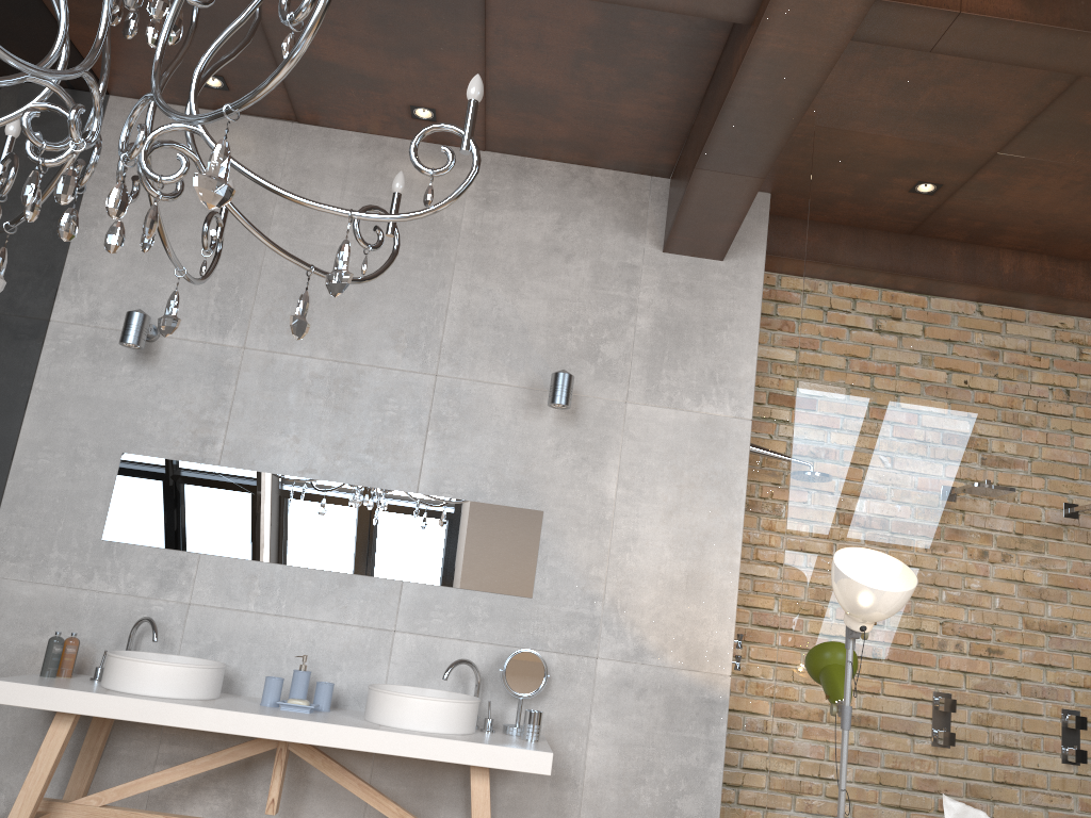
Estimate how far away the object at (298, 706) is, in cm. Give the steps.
Opposite edges: (277, 703), (318, 708)
Actual span ≈ 16.1 cm
Span in pixels = √((318 - 277)² + (708 - 703)²) = 41 px
Focal length ≈ 940 px
Distance = focal length × actual span / span in pixels = 940 × 16.1 / 41 = 369.1 cm
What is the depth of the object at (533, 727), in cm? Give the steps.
Opposite edges: (534, 709), (529, 742)
Actual span ≈ 13.0 cm
Span in pixels = √((534 - 529)² + (742 - 709)²) = 33 px
Distance = focal length × actual span / span in pixels = 940 × 13.0 / 33 = 370.3 cm
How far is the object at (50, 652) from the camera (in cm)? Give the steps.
Opposite edges: (58, 632), (47, 677)
Actual span ≈ 18.1 cm
Span in pixels = √((58 - 47)² + (677 - 632)²) = 46 px
Distance = focal length × actual span / span in pixels = 940 × 18.1 / 46 = 369.9 cm
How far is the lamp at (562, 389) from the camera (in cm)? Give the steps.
Opposite edges: (564, 370), (559, 408)
Actual span ≈ 17.2 cm
Span in pixels = √((564 - 559)² + (408 - 370)²) = 38 px
Distance = focal length × actual span / span in pixels = 940 × 17.2 / 38 = 425.5 cm
